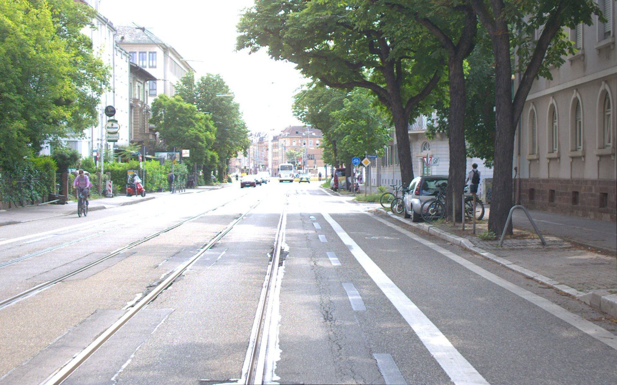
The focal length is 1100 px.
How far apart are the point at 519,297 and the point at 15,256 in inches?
378

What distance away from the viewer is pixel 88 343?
9.88 meters

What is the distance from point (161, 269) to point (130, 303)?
4.19m

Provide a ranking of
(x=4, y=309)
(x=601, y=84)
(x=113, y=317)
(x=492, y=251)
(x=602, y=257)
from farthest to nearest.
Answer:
(x=601, y=84)
(x=492, y=251)
(x=602, y=257)
(x=4, y=309)
(x=113, y=317)

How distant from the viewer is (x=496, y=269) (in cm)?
1801

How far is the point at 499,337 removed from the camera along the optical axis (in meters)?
10.6

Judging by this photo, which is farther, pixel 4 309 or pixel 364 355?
pixel 4 309

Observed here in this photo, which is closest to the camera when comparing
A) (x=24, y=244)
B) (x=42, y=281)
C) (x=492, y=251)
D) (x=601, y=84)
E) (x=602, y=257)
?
(x=42, y=281)

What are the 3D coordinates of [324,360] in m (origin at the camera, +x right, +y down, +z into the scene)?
(0.15, 1.41, 9.05)

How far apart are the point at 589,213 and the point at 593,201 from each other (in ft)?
1.59

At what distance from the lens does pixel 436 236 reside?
86.8 feet

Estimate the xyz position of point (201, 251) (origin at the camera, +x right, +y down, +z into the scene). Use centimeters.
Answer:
(-200, 119, 2085)

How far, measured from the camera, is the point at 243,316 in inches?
456

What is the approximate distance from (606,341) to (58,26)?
129 feet

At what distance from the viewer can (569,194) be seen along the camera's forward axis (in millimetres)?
35501

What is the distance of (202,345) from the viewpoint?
31.8 feet

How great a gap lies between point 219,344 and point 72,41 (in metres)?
38.3

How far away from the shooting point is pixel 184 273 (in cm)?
1658

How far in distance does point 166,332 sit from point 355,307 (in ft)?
8.96

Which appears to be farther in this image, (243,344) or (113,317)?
(113,317)

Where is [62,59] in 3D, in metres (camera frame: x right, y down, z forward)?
(-10.08, -5.33, 45.54)

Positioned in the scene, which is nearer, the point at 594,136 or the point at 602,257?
the point at 602,257

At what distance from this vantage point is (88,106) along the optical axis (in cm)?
4944
